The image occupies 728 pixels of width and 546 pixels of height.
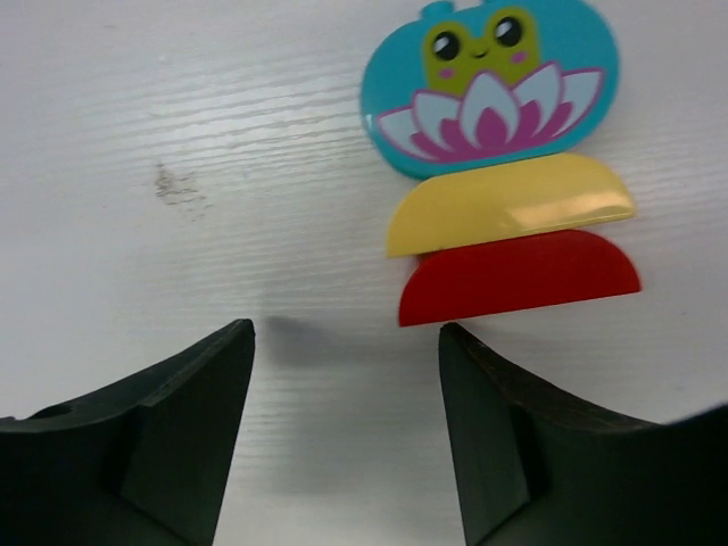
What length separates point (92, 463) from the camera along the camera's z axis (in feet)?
0.204

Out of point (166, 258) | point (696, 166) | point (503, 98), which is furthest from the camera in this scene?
point (166, 258)

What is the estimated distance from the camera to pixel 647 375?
14.4 cm

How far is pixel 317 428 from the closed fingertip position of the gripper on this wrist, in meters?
0.040

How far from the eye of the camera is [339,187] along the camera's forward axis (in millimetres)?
145

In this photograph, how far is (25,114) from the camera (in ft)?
0.505

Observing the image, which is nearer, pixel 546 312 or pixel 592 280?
pixel 592 280

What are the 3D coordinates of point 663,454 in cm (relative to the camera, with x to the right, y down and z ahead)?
(3.0, 1.7, 4.3)

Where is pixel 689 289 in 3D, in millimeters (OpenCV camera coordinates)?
(104, 3, 138)

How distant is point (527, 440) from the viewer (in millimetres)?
70

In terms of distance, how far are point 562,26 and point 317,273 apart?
3.81 inches

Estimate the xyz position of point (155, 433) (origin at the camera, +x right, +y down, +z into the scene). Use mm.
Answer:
(-37, 28, 81)

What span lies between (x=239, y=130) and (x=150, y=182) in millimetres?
37

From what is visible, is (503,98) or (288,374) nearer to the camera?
(503,98)

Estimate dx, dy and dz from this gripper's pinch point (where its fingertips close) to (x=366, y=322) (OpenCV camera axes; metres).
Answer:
(0.008, -0.003, 0.003)

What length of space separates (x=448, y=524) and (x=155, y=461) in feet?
0.398

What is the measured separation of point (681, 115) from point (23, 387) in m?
0.250

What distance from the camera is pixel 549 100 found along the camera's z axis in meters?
0.105

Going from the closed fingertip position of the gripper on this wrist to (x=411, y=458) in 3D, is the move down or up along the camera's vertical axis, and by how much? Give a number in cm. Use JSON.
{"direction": "down", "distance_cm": 4.7}

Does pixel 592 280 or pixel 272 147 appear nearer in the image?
pixel 592 280

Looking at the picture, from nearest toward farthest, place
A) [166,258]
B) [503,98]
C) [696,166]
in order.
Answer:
[503,98] → [696,166] → [166,258]

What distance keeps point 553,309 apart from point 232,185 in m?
0.114

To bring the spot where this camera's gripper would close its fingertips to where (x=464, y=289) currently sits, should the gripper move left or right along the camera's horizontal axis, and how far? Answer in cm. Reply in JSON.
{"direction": "right", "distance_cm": 3.3}

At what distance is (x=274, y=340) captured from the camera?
0.157 metres

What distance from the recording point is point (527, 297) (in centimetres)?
11.3

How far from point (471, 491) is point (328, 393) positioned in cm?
6.6

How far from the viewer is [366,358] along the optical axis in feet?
0.507
